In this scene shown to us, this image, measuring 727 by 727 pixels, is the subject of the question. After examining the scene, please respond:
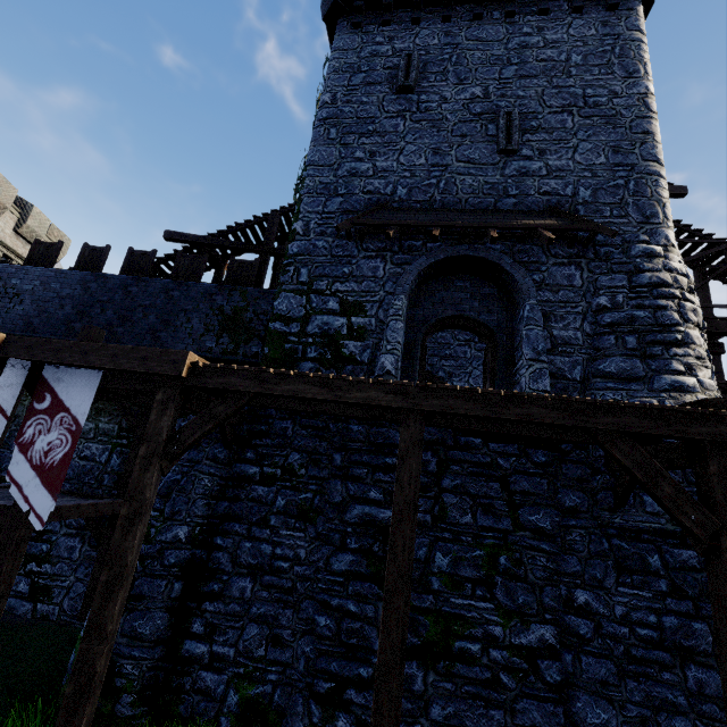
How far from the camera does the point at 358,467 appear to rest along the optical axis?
7.51 metres

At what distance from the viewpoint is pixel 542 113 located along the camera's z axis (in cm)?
1034

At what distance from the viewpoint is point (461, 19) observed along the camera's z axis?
39.3 feet

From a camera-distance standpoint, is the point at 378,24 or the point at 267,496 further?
the point at 378,24

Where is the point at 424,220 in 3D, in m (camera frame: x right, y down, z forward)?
(1.52, -3.57, 9.09)

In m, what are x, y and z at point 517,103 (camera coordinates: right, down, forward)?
(4.48, -7.55, 10.57)

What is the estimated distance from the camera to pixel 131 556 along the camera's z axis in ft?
17.2

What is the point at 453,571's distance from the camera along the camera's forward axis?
21.3ft

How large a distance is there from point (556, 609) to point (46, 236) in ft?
99.5

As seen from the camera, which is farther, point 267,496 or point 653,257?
point 653,257

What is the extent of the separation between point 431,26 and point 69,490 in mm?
18445

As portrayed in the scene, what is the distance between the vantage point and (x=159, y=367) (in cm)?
595

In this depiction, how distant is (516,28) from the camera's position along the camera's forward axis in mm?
11516

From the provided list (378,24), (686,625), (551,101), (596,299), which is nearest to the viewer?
(686,625)

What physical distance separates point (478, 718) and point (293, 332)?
26.5 ft

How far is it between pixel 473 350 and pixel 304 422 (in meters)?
10.9

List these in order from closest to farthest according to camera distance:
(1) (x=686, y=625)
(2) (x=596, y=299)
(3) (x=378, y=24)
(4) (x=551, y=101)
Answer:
(1) (x=686, y=625), (2) (x=596, y=299), (4) (x=551, y=101), (3) (x=378, y=24)

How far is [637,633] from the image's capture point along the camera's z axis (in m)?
5.80

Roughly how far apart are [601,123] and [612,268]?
4.64 metres

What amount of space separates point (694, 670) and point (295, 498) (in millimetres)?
6907

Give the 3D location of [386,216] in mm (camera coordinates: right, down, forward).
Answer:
(604, -3813, 9422)

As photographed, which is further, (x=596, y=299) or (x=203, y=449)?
(x=596, y=299)

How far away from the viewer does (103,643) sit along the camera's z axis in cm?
493
